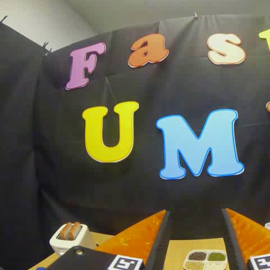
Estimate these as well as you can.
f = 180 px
Work out how far the glossy white plastic toaster located at <80, 240> is from the camera's viewpoint. 0.50 meters.
In this photo, does the spot at <62, 160> lie less than 1 meter from the point the shot was taken from? Yep.
Find the distance between the spot at <189, 183> and the camera. 0.66 meters.
Need the farther of the spot at <109, 26> and the spot at <227, 142> from the camera. The spot at <109, 26>.
How far away does the spot at <228, 202> sit from the point where this was shot? 0.61 meters.
